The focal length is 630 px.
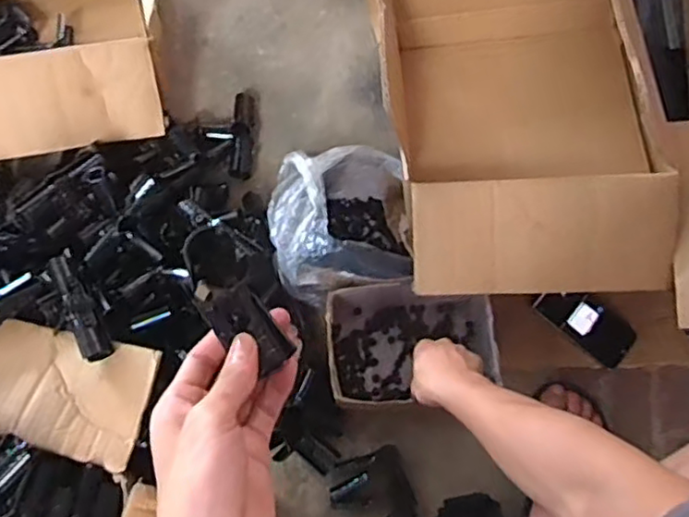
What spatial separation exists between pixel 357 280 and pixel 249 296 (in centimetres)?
41.8

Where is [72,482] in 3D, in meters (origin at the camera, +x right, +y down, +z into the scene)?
(-0.285, 0.234, 0.660)

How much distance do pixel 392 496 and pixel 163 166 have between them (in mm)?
552

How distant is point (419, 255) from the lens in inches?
30.26

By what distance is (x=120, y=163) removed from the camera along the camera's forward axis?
2.960 feet

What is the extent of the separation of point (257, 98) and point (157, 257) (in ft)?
1.116

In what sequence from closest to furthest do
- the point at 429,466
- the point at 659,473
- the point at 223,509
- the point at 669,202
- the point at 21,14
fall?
the point at 223,509, the point at 659,473, the point at 669,202, the point at 429,466, the point at 21,14

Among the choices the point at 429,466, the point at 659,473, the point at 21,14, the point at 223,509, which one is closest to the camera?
the point at 223,509

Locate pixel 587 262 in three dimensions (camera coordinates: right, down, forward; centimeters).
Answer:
(28.1, 0.4, 72.9)

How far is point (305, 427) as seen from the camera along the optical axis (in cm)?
81.1

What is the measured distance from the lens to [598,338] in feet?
2.829

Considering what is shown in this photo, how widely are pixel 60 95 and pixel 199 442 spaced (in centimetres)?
69.2

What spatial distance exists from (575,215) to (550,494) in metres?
0.332

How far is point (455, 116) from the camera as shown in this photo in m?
0.866

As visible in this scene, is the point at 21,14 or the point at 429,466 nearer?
the point at 429,466

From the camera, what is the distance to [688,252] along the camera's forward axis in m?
0.722

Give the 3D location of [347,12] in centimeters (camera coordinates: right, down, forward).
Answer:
(0.6, -42.1, 108.3)

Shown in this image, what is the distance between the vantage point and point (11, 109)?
84.6cm

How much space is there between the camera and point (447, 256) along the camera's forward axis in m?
0.762

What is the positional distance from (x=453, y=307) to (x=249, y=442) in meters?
0.531

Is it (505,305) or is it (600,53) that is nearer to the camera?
(600,53)

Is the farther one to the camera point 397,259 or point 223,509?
point 397,259

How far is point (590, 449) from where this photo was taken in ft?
1.647
